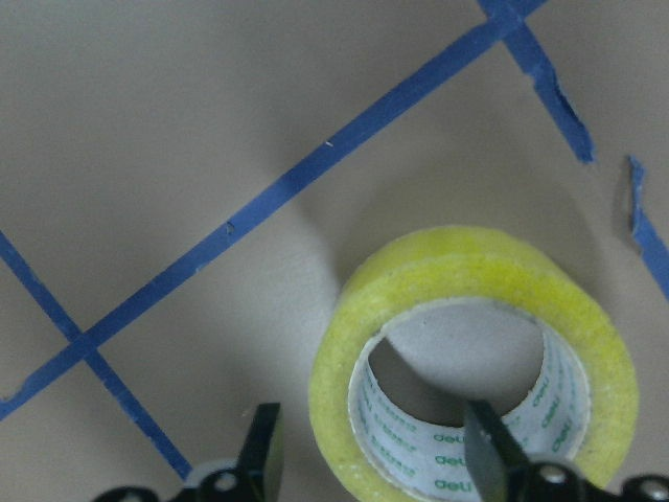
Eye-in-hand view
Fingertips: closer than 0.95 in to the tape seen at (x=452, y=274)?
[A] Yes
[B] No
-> [B] No
